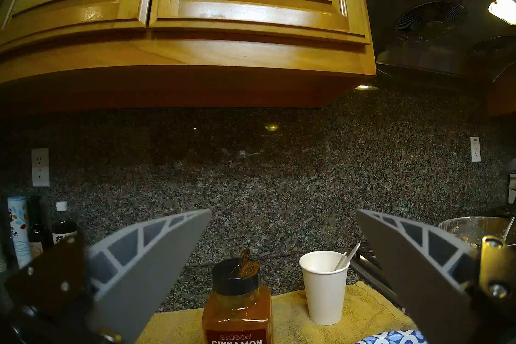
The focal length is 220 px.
Operator: From the camera's view, is it untrue that the cinnamon bottle at pixel (236, 323) is not to the right of the white paper cup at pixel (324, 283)?
Robot: No.
Operator: If the white paper cup shifted slightly left in the frame, would the horizontal distance between the white paper cup and the cinnamon bottle at pixel (236, 323) shrink?
Robot: Yes.
Operator: If someone said the white paper cup is nearer the camera than the cinnamon bottle at pixel (236, 323), would they be right or wrong?
Robot: Wrong.
